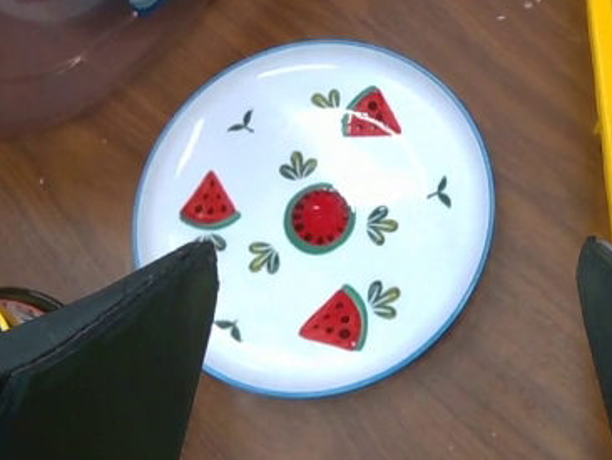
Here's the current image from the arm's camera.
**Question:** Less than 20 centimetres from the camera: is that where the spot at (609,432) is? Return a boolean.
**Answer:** false

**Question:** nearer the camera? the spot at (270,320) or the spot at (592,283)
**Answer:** It looks like the spot at (592,283) is nearer.

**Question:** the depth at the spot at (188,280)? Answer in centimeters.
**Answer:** About 13.5 centimetres from the camera.

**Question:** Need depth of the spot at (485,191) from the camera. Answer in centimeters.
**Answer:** Roughly 34.9 centimetres from the viewpoint.

